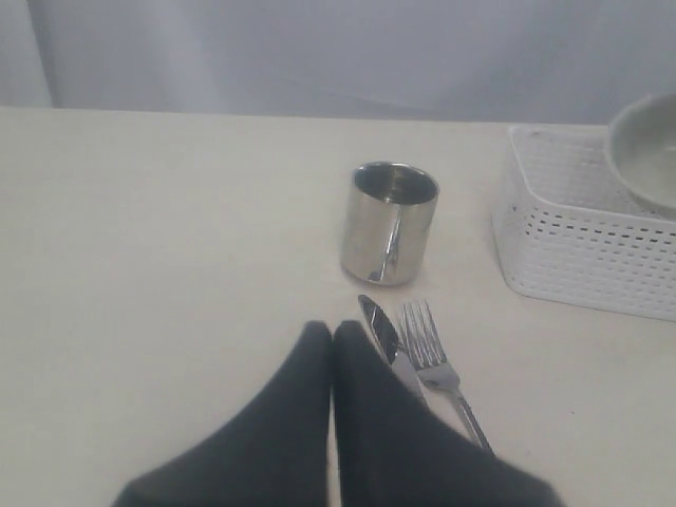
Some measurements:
### Please estimate the real-world length of the cup at (x=402, y=235), taking its longest visible dimension. Tell me briefly.
Around 97 mm long.

### I'm about to grab the cup at (x=402, y=235). How wide is it? Tell me briefly.
64 mm, roughly.

### What distance is there between the white basket at (x=576, y=242) and the cup at (x=402, y=235)? Tell me briefly.
Looks like 124 mm.

